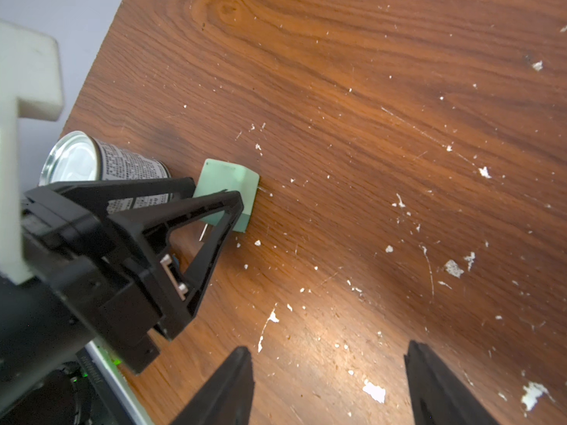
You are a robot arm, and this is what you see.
- As seen in the photo, which lies farther from the camera: pixel (311, 173) or pixel (20, 45)? Answer in JSON.
- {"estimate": "pixel (311, 173)"}
- As seen in the photo, which lies farther from the camera: pixel (159, 404) or pixel (321, 176)? Answer in JSON.
- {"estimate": "pixel (159, 404)"}
- As seen in the photo, which lies farther from the camera: pixel (299, 90) or pixel (397, 292)? Answer in JSON.
- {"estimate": "pixel (299, 90)"}
- How far is pixel (471, 4) from where the picture was taken in centimeters? Answer in JSON.
- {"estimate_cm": 17.1}
